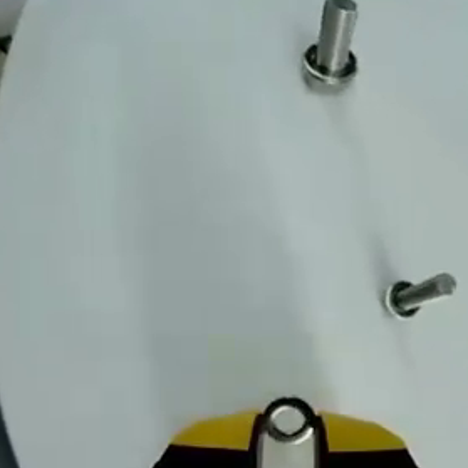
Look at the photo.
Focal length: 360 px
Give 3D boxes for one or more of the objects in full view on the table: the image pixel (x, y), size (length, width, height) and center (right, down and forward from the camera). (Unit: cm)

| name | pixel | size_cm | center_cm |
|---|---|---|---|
| silver metal bolt | [403, 299] | [1.7, 1.1, 6.0] | [8.0, 2.8, 14.4] |

